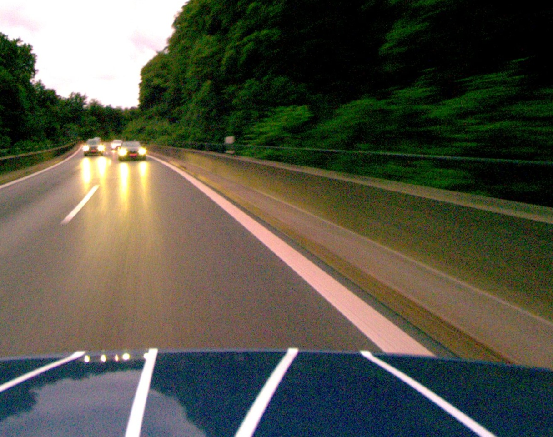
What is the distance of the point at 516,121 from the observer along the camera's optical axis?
18764mm

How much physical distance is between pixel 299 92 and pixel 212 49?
22312 mm

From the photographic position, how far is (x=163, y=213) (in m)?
9.02

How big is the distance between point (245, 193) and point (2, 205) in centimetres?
652

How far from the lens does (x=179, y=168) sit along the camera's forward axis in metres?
20.1

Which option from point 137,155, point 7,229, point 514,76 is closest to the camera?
point 7,229

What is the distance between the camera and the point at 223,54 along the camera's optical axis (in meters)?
53.3

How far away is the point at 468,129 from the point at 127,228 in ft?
59.4

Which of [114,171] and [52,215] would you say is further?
[114,171]

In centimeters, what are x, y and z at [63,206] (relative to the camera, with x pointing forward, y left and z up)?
(976, 539, 17)

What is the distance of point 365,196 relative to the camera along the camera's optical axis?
593 centimetres

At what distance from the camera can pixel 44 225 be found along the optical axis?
25.2 feet

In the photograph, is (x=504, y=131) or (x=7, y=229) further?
(x=504, y=131)

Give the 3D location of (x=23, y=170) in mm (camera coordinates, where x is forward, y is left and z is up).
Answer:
(18803, 12910, 2142)

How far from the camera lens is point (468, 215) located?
19088mm

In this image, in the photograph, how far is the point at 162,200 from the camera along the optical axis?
10675mm

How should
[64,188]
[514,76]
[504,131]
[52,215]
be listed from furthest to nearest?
1. [514,76]
2. [504,131]
3. [64,188]
4. [52,215]

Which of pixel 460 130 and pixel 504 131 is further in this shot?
pixel 460 130

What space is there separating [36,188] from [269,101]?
30740 mm

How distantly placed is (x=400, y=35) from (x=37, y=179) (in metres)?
24.4

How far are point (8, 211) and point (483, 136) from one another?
18.1m

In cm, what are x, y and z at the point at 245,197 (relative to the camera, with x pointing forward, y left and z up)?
(1025, 79, 48)

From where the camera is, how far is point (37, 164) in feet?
72.3
